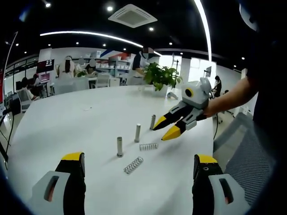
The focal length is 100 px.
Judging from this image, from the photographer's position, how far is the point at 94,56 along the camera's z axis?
393.9cm

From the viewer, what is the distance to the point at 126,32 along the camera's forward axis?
3212mm

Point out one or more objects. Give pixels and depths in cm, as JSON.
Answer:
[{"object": "potted plant", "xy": [161, 77], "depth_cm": 83.9}]

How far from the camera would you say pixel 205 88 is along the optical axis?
19.4 centimetres

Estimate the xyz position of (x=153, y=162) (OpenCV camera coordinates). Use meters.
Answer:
(0.027, 0.125, 0.209)

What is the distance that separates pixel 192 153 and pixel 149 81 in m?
0.80

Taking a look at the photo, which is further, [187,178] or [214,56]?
[214,56]

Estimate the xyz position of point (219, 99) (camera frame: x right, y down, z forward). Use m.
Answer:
(0.245, -0.037, 0.227)

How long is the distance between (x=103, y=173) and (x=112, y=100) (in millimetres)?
534

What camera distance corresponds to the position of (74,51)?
3.13 metres

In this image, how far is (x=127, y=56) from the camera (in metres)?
4.93

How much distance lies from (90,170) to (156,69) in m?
0.90

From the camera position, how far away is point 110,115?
0.42 m

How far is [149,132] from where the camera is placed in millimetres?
333

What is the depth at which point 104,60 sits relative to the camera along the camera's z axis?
4.28m

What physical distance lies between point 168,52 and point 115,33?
10.843ft

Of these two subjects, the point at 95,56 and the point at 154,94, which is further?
the point at 95,56

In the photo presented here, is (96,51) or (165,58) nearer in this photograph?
(96,51)
